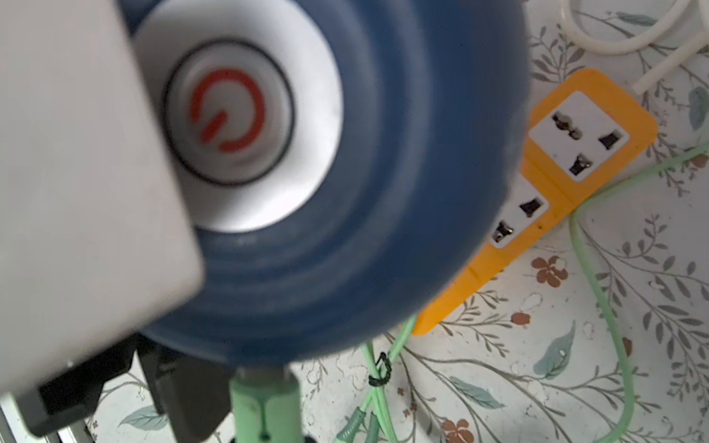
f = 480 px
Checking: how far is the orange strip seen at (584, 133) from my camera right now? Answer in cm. Roughly 26.7 centimetres.
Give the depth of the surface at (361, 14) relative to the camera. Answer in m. Somewhere near 0.053 metres.
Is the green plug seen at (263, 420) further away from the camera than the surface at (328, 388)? no
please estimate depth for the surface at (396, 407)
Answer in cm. I'd estimate 27.9 centimetres.
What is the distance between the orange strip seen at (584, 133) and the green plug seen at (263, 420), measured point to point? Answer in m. About 0.243 metres apart.
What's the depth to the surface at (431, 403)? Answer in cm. Roughly 27.9 centimetres from the viewpoint.
